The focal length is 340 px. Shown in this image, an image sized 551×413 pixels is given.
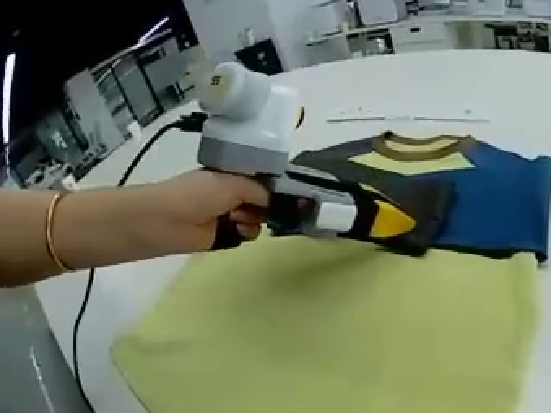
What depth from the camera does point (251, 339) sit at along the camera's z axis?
261 mm

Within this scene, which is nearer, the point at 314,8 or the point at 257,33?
the point at 314,8

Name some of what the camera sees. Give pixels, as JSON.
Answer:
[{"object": "cable", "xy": [77, 326]}, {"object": "bracelet", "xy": [49, 234]}]

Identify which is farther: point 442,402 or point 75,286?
point 75,286

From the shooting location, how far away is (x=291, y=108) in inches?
9.24

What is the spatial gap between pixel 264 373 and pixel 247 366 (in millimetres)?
17

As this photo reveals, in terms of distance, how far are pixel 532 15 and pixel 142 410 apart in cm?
256.4

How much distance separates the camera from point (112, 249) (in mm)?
226

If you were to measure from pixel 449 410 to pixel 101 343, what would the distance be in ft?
1.236

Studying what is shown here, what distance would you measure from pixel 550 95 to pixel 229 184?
56.7 cm

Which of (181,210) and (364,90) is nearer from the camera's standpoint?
(181,210)

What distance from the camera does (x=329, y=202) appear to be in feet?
0.806

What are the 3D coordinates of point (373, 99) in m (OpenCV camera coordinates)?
(0.182, -0.220, 0.649)

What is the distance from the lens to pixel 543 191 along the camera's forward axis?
23.9 cm

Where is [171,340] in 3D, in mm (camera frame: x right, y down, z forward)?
(-105, 121, 303)

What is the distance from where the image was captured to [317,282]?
28.3 centimetres

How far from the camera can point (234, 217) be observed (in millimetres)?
260

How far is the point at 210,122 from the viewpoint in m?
0.231
